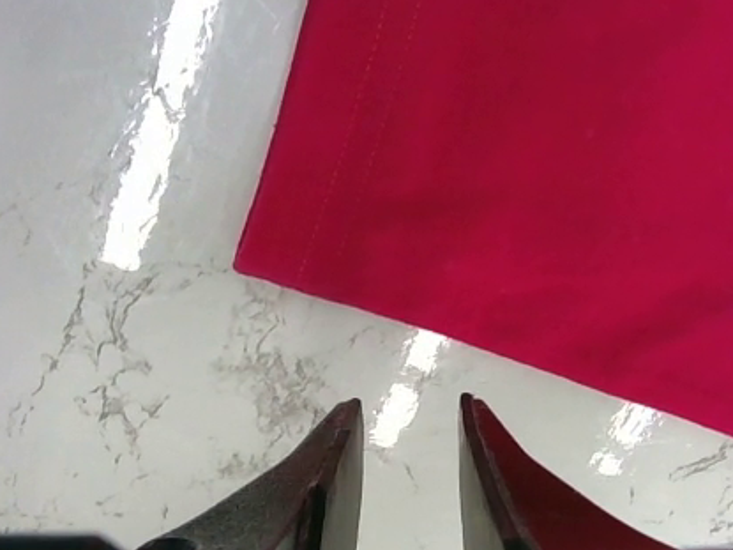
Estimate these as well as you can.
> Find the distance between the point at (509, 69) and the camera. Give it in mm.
~160 millimeters
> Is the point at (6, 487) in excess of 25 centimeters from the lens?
nope
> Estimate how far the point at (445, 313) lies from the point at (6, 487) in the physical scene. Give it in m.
~0.129 meters
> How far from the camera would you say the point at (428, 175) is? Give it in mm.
~167 millimeters
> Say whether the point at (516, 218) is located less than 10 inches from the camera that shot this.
yep
